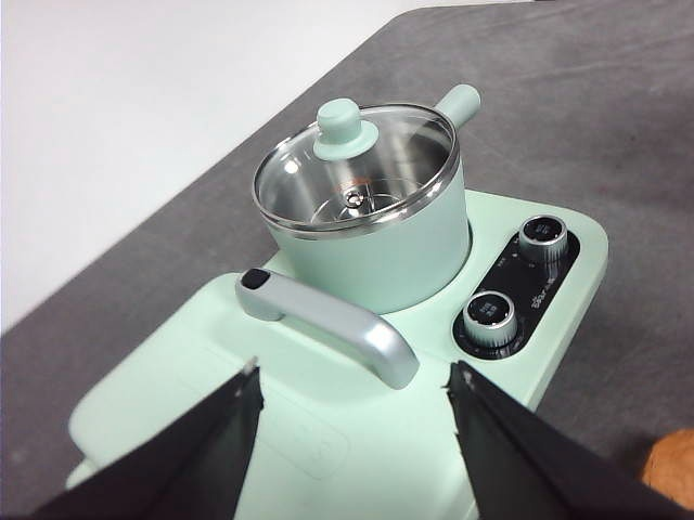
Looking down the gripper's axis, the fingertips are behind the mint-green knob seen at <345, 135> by 10 in.
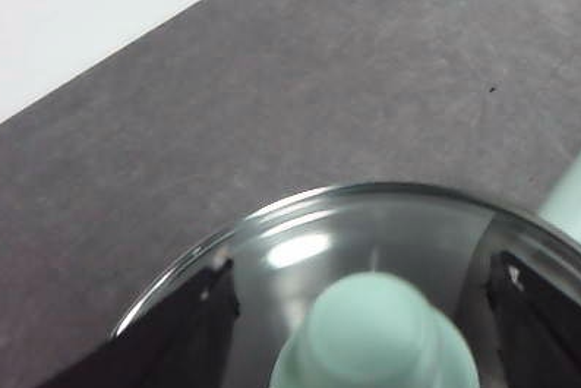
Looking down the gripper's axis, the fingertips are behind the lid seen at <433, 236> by 3 in.
